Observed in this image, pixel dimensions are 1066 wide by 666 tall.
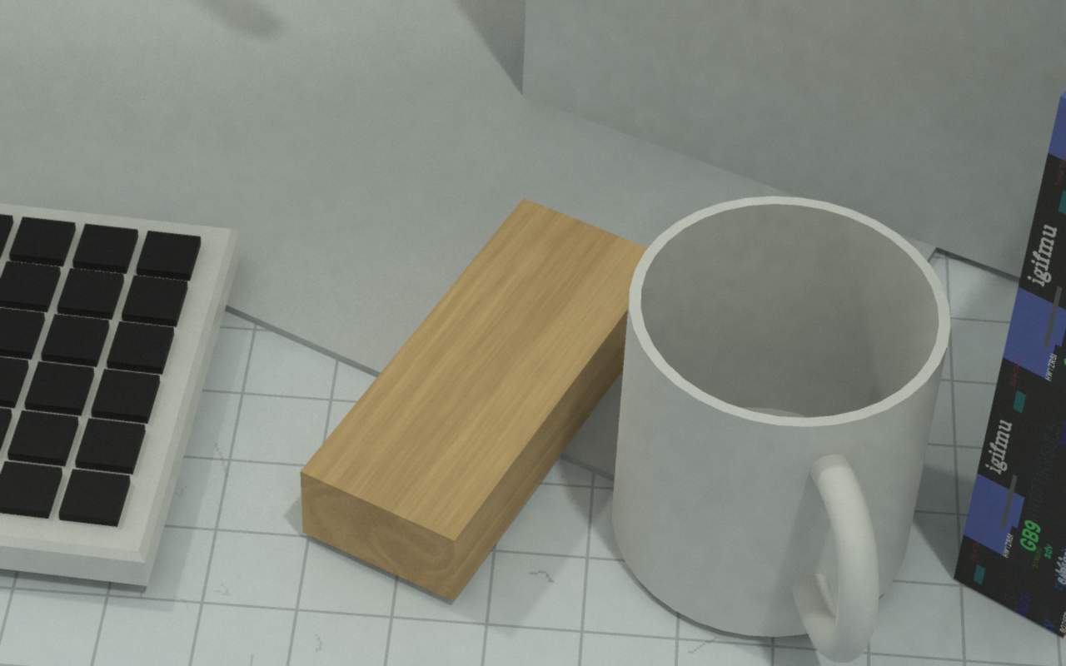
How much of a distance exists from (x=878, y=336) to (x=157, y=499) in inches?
7.97

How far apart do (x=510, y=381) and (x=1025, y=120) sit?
0.558ft

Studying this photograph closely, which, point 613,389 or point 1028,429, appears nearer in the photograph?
point 1028,429

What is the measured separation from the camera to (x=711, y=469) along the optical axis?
0.723m

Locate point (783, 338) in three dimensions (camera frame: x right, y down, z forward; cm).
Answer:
(7.0, 0.2, 79.6)

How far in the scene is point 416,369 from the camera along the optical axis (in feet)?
2.605

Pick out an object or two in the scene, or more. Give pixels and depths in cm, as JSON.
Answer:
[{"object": "block", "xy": [476, 402], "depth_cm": 78.6}]

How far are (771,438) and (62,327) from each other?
0.223 meters

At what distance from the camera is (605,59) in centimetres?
88.6

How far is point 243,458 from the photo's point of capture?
2.648ft

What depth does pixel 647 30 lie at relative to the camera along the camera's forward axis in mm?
870

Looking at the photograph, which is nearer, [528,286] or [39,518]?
[39,518]

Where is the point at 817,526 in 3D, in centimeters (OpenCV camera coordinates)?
(7.4, 5.0, 73.3)

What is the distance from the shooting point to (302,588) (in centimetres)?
77.5

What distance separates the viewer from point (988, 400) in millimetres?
832

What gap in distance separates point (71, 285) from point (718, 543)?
0.697 feet

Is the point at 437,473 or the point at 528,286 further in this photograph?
the point at 528,286

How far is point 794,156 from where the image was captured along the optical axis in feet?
2.871
